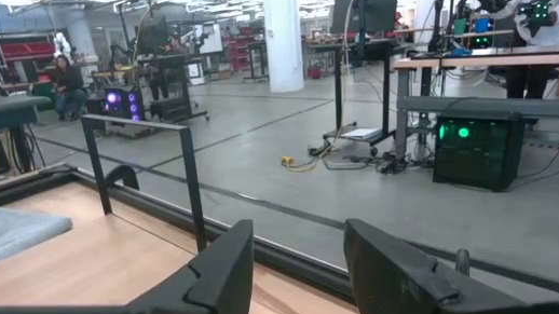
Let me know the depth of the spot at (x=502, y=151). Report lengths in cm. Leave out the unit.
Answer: 221.5
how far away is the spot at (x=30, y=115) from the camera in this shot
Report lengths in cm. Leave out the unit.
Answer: 100.7
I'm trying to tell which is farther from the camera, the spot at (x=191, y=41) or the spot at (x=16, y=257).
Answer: spot at (x=191, y=41)
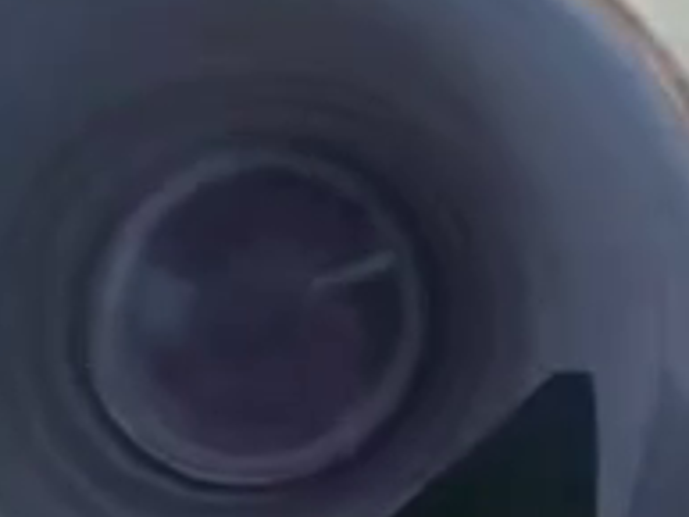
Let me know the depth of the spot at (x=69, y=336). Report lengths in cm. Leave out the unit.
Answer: 15.0
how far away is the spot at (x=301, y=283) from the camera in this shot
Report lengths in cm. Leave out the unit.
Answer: 15.9
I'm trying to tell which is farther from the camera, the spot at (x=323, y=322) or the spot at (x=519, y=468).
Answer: spot at (x=323, y=322)
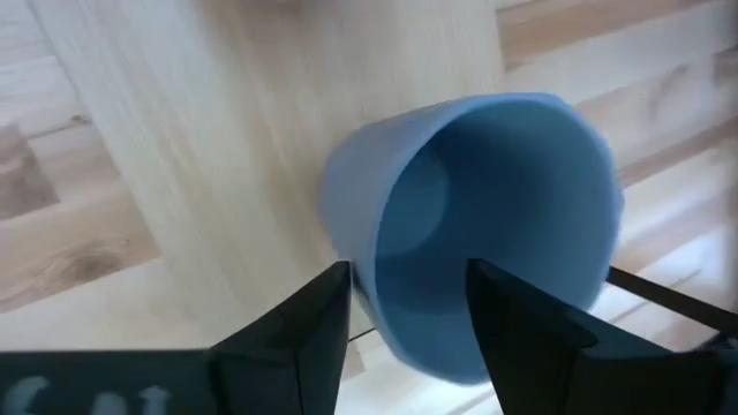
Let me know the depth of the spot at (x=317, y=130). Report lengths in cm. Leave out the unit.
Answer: 18.4
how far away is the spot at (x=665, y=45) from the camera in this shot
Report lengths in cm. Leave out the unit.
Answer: 33.0
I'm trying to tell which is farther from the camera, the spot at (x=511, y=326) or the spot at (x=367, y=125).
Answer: spot at (x=367, y=125)
